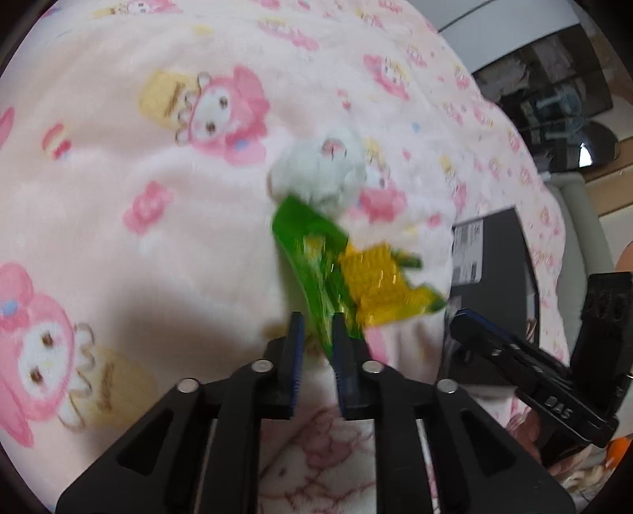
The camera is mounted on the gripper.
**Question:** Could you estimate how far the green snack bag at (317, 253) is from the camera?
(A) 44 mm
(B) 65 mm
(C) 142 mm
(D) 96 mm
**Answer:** C

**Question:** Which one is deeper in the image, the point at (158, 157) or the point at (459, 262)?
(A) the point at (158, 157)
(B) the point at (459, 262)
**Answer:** B

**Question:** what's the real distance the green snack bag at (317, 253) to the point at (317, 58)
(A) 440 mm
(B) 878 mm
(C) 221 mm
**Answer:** C

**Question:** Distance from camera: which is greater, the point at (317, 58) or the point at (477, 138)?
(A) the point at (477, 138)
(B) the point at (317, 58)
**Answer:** A

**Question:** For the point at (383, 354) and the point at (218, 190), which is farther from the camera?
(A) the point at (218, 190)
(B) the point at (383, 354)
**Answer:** B

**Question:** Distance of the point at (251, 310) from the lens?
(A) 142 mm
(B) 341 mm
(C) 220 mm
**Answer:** A

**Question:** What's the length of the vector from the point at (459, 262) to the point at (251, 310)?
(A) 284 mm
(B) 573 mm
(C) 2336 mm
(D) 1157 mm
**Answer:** A

